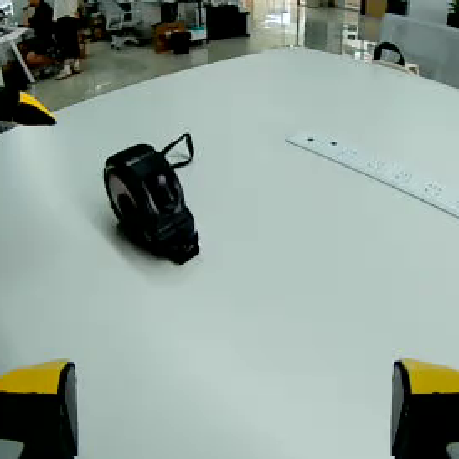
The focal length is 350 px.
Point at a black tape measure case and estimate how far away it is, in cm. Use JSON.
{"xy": [143, 188], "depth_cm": 28.2}
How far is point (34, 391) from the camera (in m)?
0.083
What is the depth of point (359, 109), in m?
0.607
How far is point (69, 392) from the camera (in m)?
0.093
